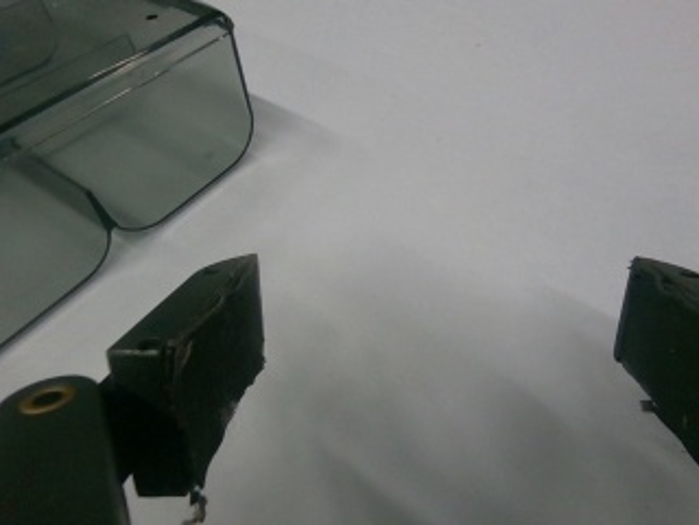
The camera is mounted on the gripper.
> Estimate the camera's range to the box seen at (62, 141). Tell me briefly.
0.129 metres from the camera.
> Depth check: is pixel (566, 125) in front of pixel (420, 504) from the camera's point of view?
no
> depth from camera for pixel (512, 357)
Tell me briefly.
Approximately 0.125 metres.
